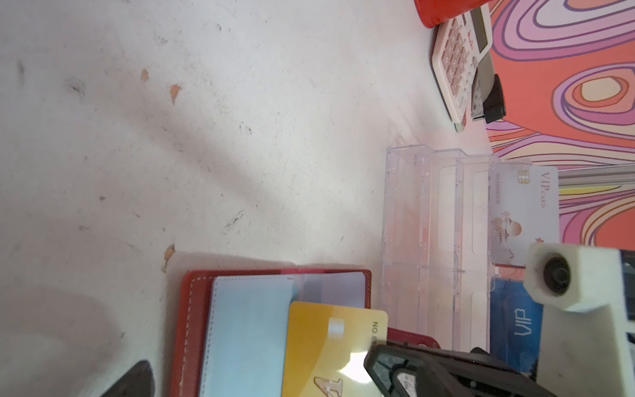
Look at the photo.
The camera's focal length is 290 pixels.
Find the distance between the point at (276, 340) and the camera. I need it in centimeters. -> about 15.4 centimeters
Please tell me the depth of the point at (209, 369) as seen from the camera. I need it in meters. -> about 0.120 meters
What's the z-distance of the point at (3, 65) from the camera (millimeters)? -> about 76 millimeters
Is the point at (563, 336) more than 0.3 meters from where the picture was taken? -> no
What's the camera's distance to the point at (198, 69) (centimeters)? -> about 12.7 centimeters
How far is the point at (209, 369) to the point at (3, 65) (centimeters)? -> about 12.4 centimeters
